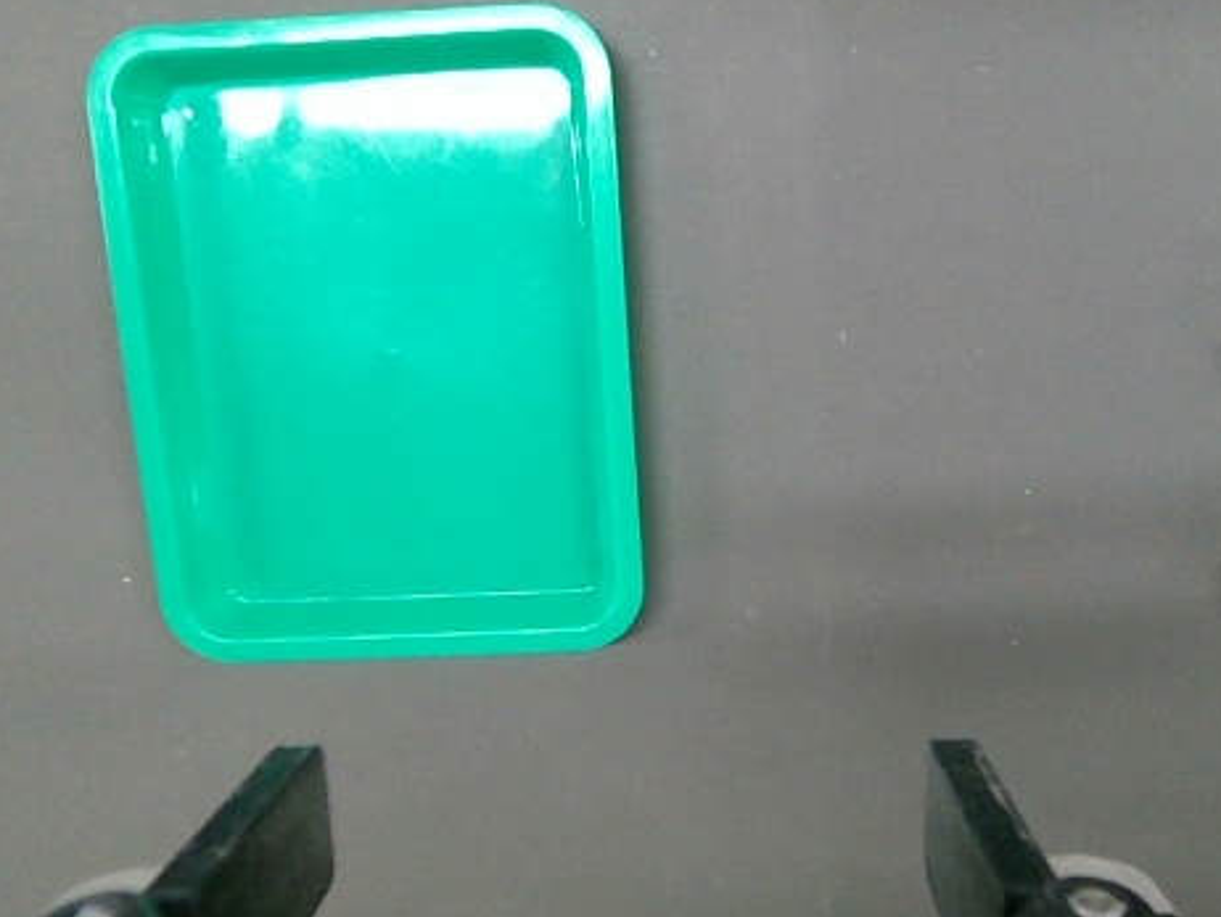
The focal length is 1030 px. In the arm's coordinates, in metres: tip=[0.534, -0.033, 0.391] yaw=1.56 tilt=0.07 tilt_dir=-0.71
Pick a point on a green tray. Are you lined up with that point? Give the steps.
Green tray: pixel (360, 215)
Where the gripper would land: (709, 436)
Offset right in the image: about -0.182 m
Offset up in the image: about 0.121 m
Image right, in the arm's axes = (cos(yaw), sin(yaw)) = (cos(1.56), sin(1.56)) = (0.011, 1.000)
Image up, in the arm's axes = (-sin(yaw), cos(yaw)) = (-1.000, 0.011)
Move = offset right * image right + offset up * image up = -0.182 * (0.011, 1.000) + 0.121 * (-1.000, 0.011) = (-0.123, -0.181) m
New position = tip + move = (0.534, -0.033) + (-0.123, -0.181) = (0.411, -0.214) m
Distance to move = sqrt((-0.123)^2 + (-0.181)^2) = 0.219 m
Lined up (within 0.02 m)? 0.219 >= 0.02, so no
